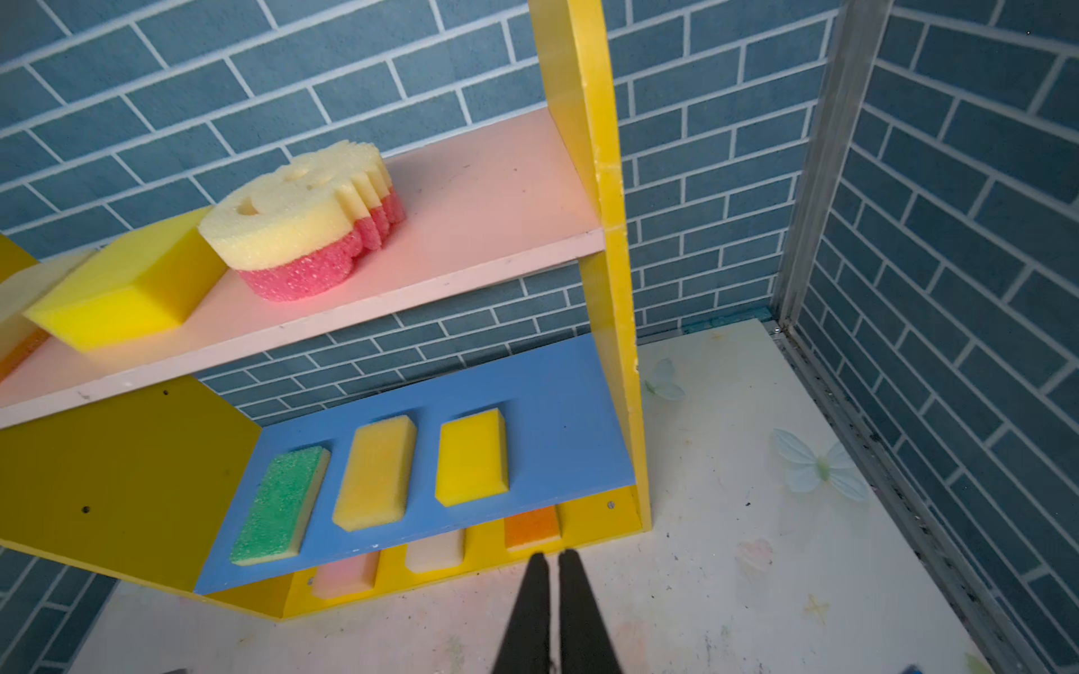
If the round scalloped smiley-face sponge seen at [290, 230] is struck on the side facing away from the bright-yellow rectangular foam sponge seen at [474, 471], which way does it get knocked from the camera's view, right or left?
Right
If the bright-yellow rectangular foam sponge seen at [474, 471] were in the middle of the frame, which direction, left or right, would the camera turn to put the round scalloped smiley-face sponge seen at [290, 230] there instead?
Left
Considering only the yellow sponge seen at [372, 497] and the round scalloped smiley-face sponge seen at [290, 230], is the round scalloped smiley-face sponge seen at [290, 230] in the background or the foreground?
The foreground
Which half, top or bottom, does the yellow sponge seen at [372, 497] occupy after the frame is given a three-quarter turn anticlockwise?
Top
